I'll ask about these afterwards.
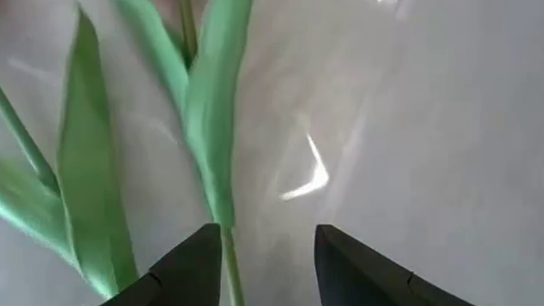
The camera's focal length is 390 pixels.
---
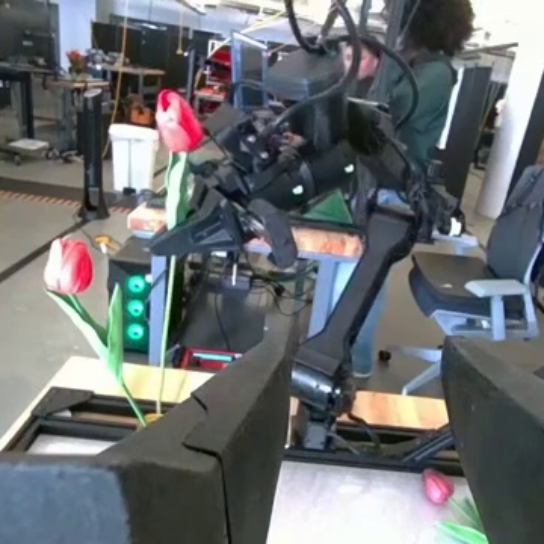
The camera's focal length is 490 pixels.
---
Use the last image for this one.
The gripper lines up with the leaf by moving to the left.
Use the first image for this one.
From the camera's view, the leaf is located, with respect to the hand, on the left.
